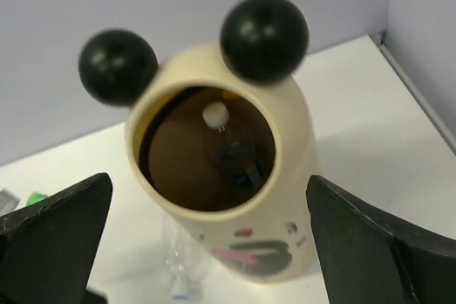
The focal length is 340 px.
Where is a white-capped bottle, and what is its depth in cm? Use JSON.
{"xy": [214, 115], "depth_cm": 42.1}
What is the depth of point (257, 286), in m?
0.51
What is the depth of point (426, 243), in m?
0.08
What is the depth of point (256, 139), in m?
0.47
